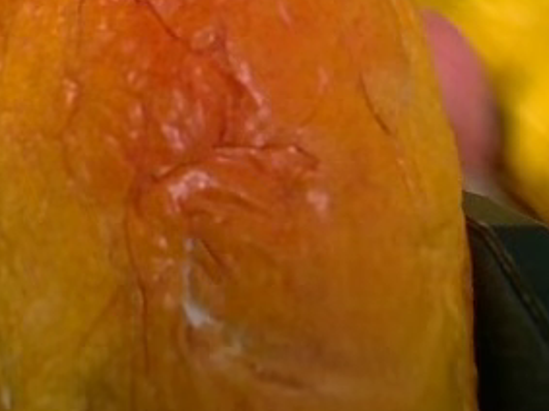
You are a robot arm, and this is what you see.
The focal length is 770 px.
Any idea how far point (433, 126) is from the mango at pixel (196, 190)?
approx. 2.4 centimeters

point (189, 369) further than 12 centimeters from cam
nope

Estimate how far from the lens the mango at pixel (196, 190) is.
approx. 5.7 centimeters

Distance of point (165, 41) from the lens?
approx. 5.9 centimeters

How much distance lies between point (324, 142) and point (35, 53), point to point?
approx. 2.4 centimeters

Depth to point (433, 126), please.
approx. 7.0 centimeters

Tell me the distance from the camera to point (24, 37).
approx. 6.1 centimeters

So how far away from us is point (324, 142) in this picture?
approx. 6.1 centimeters

